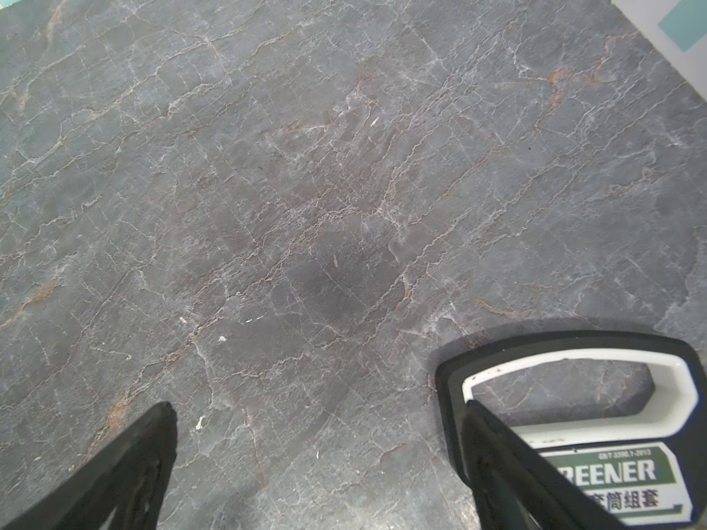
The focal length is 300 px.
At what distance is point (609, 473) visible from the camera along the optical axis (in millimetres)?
161

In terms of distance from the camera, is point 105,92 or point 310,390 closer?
point 310,390

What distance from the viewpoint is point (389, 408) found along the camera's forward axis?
17.7 cm

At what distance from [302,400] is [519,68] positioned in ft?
0.85

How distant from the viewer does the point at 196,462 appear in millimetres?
168

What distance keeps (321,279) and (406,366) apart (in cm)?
7.0

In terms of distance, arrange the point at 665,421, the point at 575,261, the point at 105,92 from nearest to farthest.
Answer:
the point at 665,421
the point at 575,261
the point at 105,92

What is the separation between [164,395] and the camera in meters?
0.17

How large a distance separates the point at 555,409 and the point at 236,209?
8.75 inches

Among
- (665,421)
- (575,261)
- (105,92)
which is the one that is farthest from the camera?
(105,92)

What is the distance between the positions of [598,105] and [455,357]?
0.619 ft

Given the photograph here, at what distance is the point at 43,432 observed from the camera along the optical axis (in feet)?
0.55

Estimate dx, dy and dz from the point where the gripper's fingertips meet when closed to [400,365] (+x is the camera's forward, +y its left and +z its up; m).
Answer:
(0.087, -0.039, -0.008)

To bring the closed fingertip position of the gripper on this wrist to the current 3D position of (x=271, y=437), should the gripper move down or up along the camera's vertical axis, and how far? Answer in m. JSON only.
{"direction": "down", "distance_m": 0.047}

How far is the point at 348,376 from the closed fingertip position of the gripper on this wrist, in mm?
87

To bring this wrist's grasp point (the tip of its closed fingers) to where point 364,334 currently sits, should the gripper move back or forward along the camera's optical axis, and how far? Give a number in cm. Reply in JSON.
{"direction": "forward", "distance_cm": 9.0}

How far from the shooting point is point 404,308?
0.620 feet

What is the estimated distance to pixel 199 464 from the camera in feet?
0.55

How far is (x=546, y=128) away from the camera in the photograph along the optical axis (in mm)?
215

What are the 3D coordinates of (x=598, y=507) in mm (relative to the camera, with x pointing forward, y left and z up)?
(65, -46, -43)

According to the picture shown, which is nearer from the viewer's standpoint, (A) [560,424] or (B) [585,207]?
(A) [560,424]

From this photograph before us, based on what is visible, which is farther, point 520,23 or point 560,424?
point 520,23

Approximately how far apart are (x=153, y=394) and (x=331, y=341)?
0.12 m

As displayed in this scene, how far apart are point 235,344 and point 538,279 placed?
190 mm

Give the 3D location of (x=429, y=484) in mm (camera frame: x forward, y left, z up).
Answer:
(170, -39, -111)

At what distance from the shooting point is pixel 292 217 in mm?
200

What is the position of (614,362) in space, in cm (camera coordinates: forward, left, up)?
(18.5, -14.3, -5.0)
